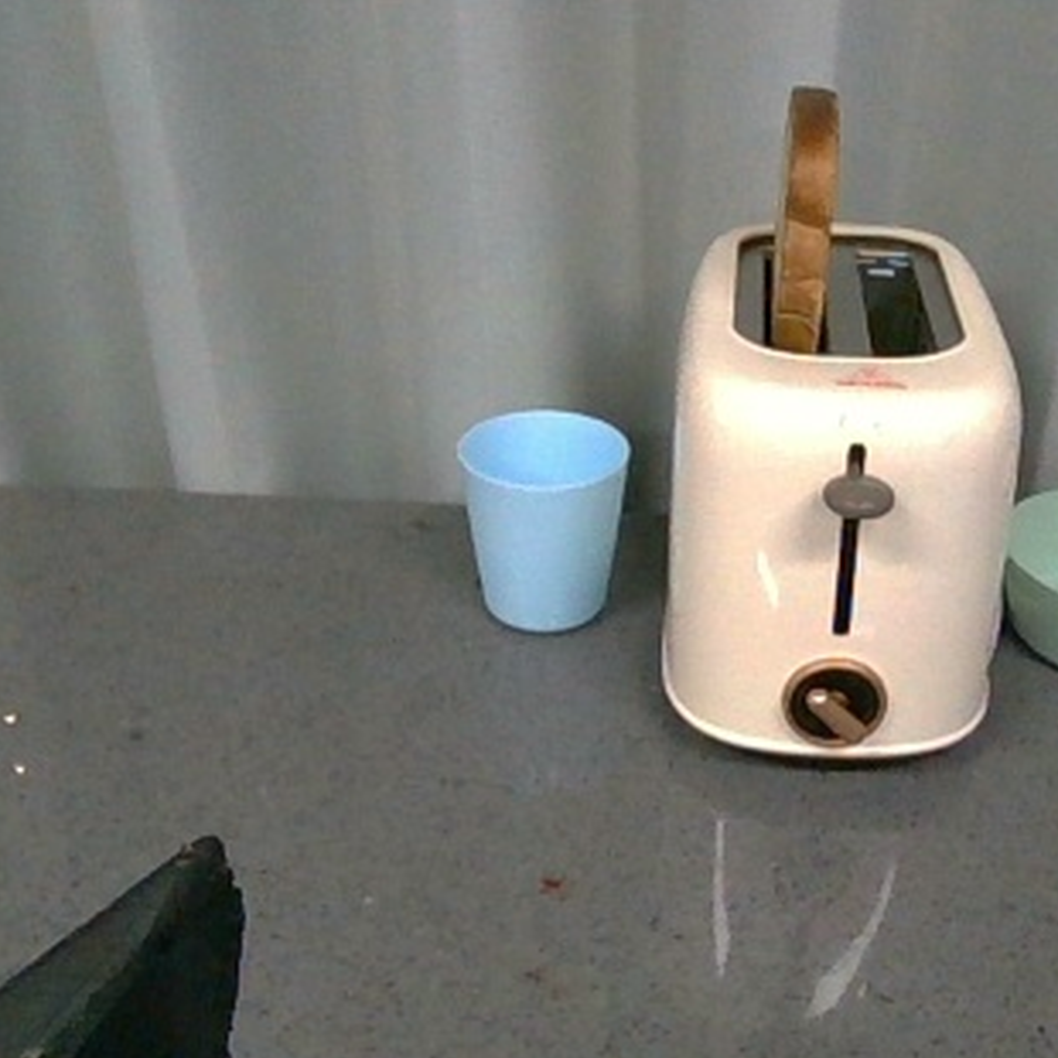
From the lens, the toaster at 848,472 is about 47.9 centimetres away.
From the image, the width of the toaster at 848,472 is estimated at 12.5 centimetres.
